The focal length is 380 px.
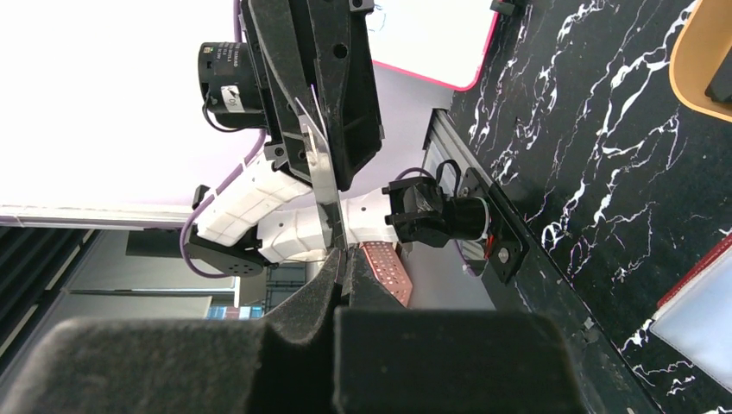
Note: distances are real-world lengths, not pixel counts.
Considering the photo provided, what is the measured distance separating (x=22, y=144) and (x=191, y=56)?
1.186 feet

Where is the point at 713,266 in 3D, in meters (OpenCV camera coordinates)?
(0.209, 0.033, 0.223)

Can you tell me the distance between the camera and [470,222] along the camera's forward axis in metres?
0.51

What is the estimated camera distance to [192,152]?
0.73m

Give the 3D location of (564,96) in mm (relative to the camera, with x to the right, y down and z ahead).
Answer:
(211, -123, 398)

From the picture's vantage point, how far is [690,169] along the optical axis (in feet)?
0.87

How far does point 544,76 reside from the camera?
1.416 feet

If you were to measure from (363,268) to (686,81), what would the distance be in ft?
0.84

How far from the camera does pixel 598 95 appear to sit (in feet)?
1.15

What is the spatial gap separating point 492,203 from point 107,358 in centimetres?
53.4

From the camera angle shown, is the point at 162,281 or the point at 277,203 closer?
the point at 277,203

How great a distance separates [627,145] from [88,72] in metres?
0.78

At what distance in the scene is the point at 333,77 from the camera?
19.1cm

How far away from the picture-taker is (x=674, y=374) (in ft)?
0.88

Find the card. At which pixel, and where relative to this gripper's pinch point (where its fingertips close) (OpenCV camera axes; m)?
(324, 185), offset (-0.012, -0.029, 0.026)

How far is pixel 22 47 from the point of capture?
58.7 cm

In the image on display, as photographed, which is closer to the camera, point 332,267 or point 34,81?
point 332,267
